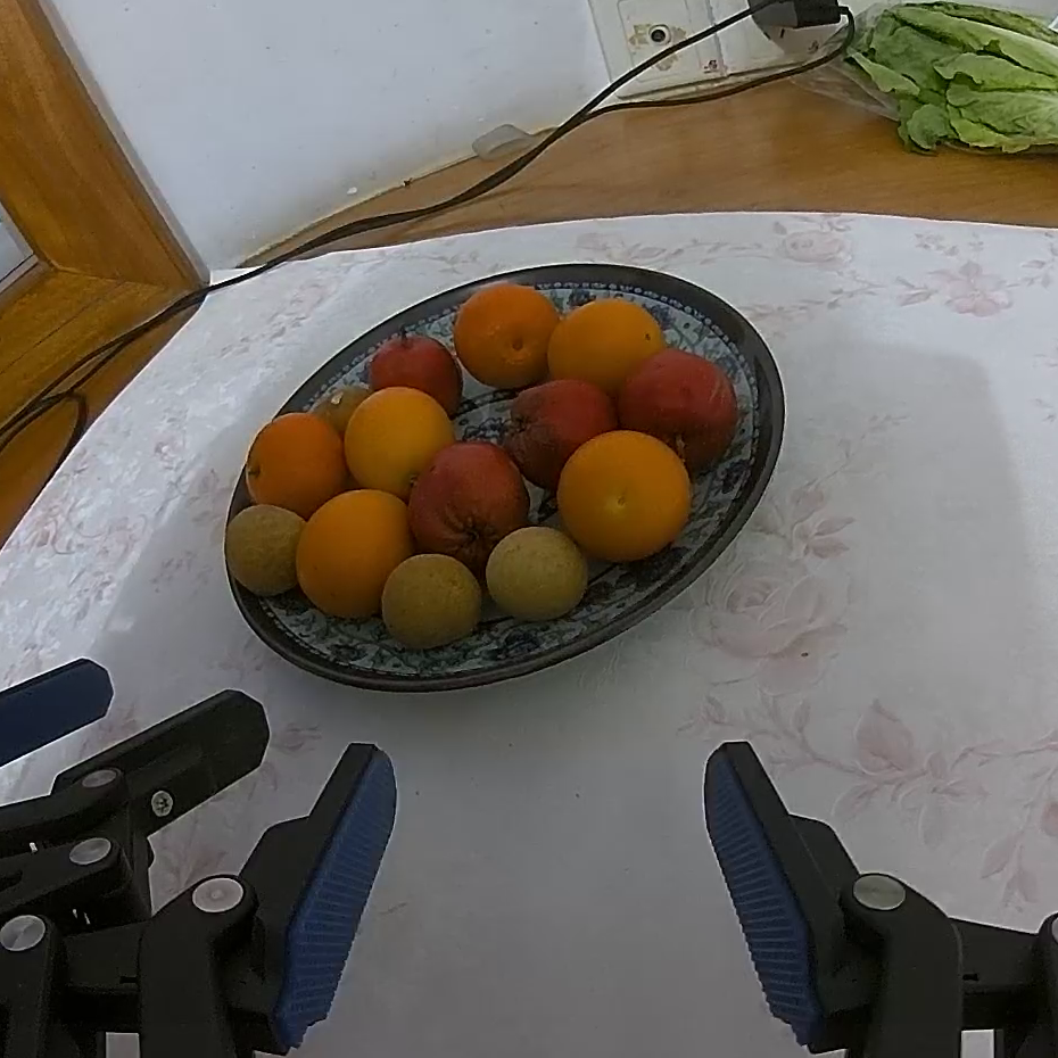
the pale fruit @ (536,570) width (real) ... 2.3cm
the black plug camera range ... 31.8cm
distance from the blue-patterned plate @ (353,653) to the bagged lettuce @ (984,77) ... 43.1cm
